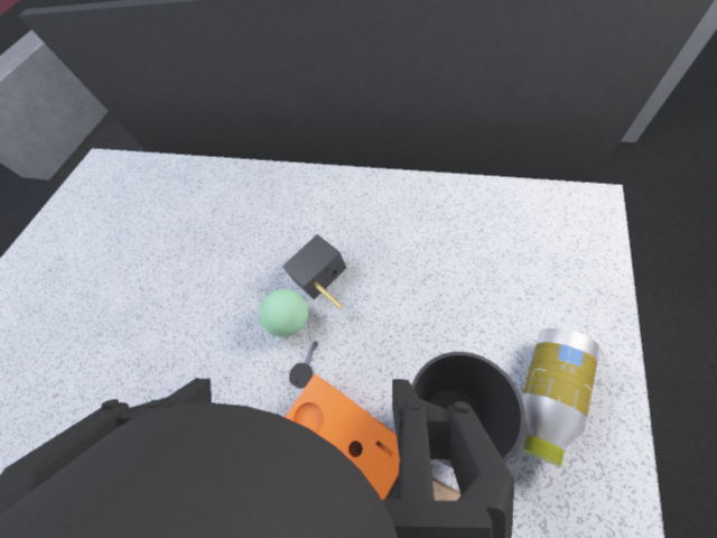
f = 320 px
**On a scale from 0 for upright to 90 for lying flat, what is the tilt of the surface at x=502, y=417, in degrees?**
About 7°.

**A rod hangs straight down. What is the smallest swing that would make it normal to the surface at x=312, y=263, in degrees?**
About 0°.

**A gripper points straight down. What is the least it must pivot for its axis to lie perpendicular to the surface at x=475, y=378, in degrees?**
About 83°.

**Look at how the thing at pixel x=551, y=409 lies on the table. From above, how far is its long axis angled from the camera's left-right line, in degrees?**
About 64°.

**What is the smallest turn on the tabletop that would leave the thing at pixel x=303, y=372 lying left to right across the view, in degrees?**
About 76°.

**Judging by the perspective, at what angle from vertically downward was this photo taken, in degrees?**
About 30°.

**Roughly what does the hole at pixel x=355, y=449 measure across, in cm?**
About 1.3cm.

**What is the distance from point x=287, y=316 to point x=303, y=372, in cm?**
About 7.0cm.

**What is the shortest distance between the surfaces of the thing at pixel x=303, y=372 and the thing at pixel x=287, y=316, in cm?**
About 2.1cm.

